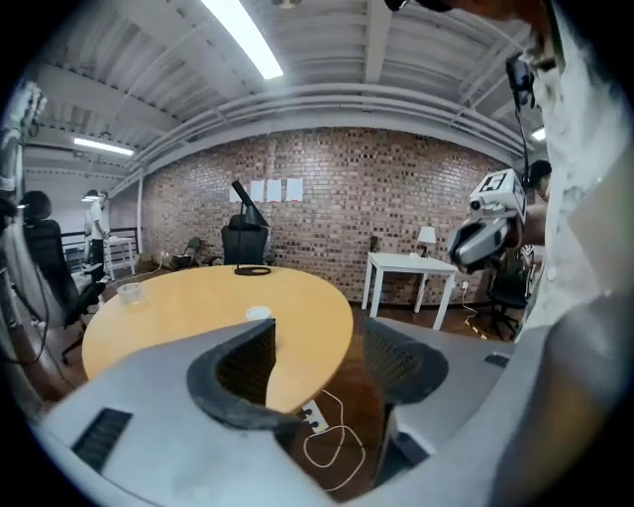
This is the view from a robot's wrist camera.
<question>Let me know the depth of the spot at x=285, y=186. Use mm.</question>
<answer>Close to 1743 millimeters.</answer>
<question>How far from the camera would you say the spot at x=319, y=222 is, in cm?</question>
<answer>177.0 centimeters, roughly.</answer>
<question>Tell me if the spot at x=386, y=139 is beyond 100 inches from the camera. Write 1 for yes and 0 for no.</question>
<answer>0</answer>
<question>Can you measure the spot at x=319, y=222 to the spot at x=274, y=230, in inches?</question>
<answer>Around 22.5 inches.</answer>
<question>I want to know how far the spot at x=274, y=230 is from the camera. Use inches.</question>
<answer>Approximately 72.3 inches.</answer>
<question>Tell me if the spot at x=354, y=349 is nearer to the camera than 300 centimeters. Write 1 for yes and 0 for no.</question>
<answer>1</answer>
